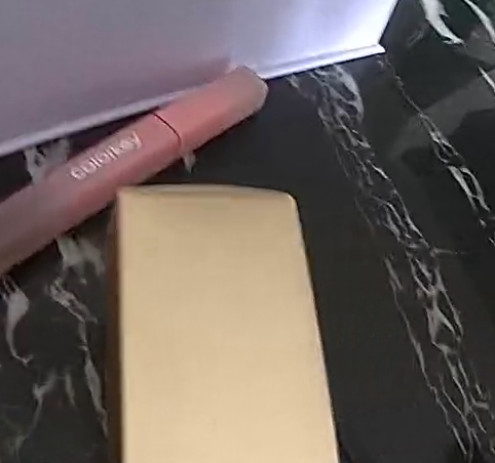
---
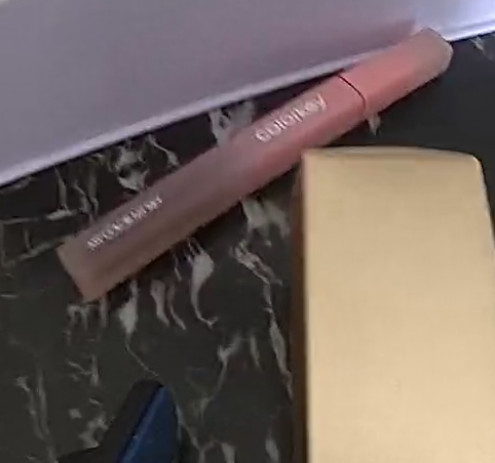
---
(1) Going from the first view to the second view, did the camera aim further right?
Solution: no
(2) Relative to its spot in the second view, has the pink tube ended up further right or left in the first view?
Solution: left
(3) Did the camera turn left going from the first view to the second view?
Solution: yes
